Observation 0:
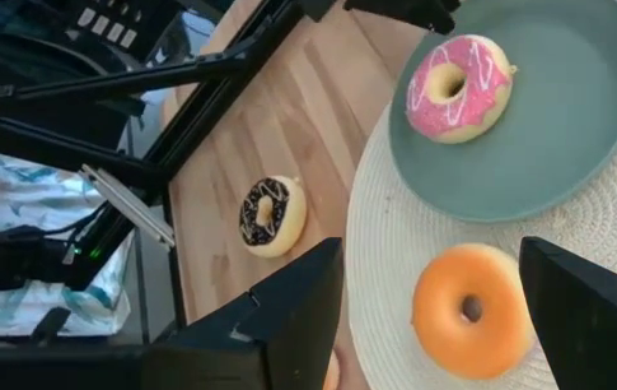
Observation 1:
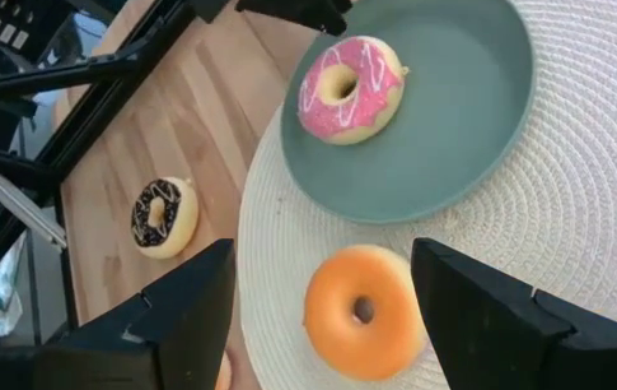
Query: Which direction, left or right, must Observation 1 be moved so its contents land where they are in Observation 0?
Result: Right.
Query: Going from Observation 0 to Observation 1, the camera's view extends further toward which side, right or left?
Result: Right.
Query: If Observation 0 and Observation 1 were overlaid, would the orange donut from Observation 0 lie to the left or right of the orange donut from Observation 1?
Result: Right.
